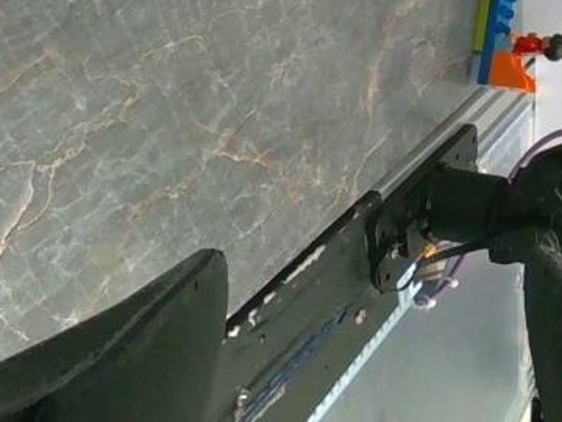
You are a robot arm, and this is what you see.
How far does the spot at pixel x=184, y=289 lie from the point of view of this shot in mm? 121 mm
Tell me whether the spot at pixel x=292, y=321 is closer to the camera than the spot at pixel x=94, y=3. No
630 mm — is the spot at pixel x=311, y=288 closer than that to the camera? Yes
Quick one: depth of the spot at pixel x=247, y=244 in mm? 395 mm
Looking at this photo, what's the depth of the spot at pixel x=300, y=22 in mm? 394 mm
How far is the spot at pixel x=300, y=22 to the spot at pixel x=311, y=288 in mm? 175 mm
How much distance separates the camera from the spot at pixel x=322, y=39 in mm? 415 mm
Give me the direct distance from the spot at pixel x=247, y=244 to the spot at pixel x=292, y=321. I need it in mm. 79 mm
